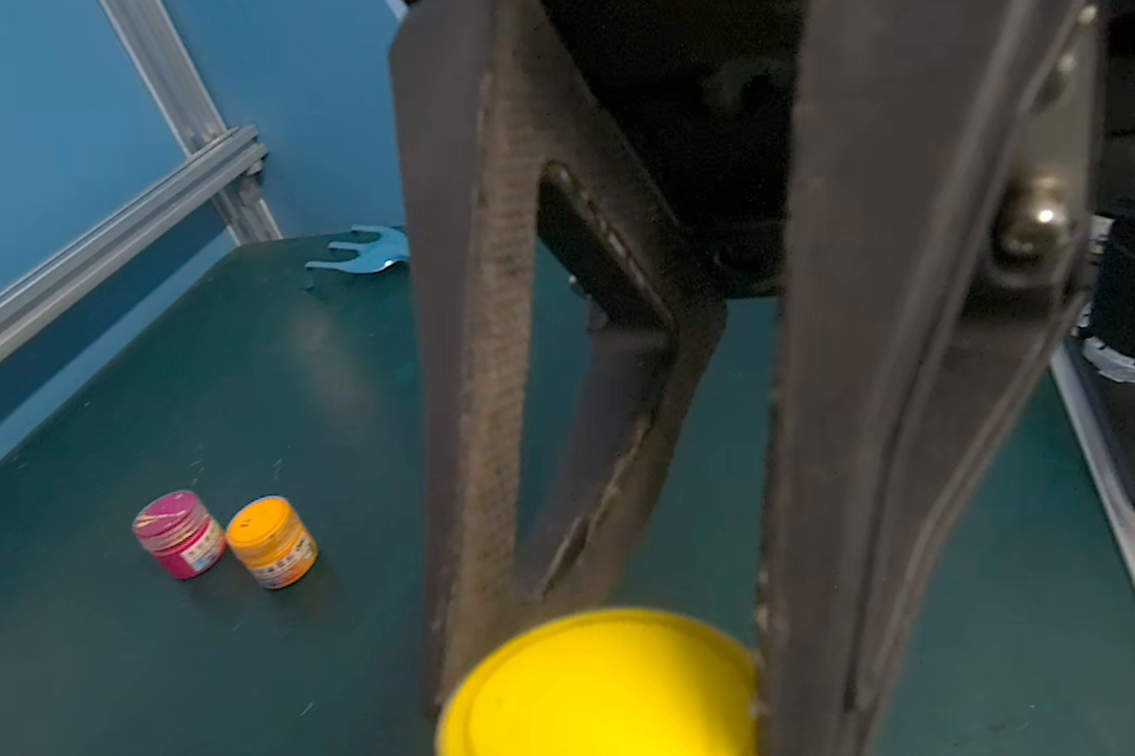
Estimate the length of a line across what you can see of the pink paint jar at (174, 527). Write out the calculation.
Physical span ≈ 4.3 cm
Edges: (154, 501), (207, 569)
Apparent span = √((207 − 154)² + (569 − 501)²) = 86 px
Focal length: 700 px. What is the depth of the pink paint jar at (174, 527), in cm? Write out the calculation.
Depth = focal length × physical span ÷ apparent span = 700 × 4.3 ÷ 86 = 35.0 cm
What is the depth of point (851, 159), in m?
0.062
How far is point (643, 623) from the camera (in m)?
0.077
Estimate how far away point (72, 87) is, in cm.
57.6
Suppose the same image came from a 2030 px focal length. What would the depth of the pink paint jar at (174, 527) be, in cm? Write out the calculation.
Depth = focal length × physical span ÷ apparent span = 2030 × 4.3 ÷ 86 = 101.5 cm
